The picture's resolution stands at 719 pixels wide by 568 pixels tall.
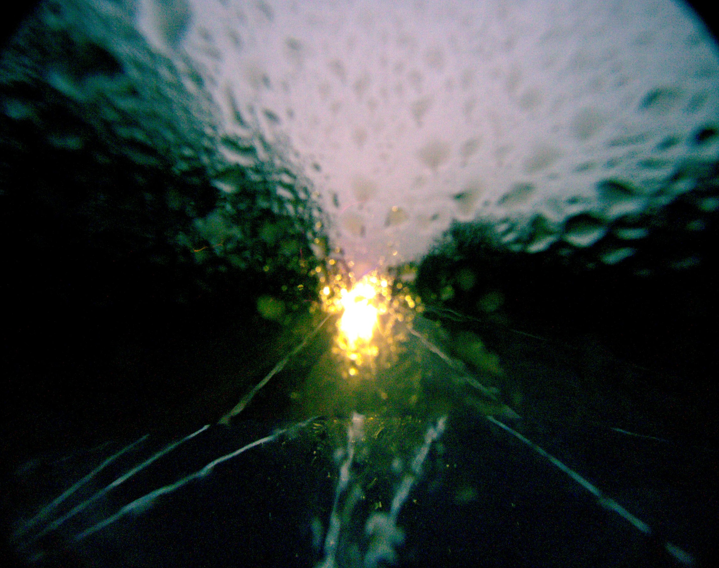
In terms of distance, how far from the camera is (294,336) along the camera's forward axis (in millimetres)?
8963

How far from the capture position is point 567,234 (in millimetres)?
27222

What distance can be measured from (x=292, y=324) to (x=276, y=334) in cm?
246

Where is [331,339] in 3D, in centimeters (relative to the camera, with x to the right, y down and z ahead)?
(-91, 177, 802)

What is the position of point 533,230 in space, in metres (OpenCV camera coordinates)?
(14.99, -4.58, 22.16)

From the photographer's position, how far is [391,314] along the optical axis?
14.3 meters

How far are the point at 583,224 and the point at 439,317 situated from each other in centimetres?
2484

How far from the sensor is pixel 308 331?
32.4 ft

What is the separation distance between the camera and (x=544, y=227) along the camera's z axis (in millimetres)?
22567

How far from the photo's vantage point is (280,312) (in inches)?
733

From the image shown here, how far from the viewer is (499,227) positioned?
95.1 feet

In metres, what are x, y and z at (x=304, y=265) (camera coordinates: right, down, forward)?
(-9.26, -3.08, 42.61)

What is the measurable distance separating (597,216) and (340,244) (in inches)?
1274

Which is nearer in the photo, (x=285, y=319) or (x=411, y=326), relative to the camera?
(x=411, y=326)

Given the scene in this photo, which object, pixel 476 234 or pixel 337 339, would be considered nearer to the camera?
pixel 337 339

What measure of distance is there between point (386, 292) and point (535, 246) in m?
37.0

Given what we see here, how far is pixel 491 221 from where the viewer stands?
1260 inches

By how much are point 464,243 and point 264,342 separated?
1267 inches

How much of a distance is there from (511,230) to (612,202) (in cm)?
1113

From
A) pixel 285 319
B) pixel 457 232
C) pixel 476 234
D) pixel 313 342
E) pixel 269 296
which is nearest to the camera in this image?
pixel 313 342

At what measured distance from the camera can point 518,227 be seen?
27192 millimetres

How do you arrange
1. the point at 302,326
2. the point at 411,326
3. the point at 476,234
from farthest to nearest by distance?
the point at 476,234 > the point at 302,326 > the point at 411,326

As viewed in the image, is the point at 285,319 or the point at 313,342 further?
the point at 285,319
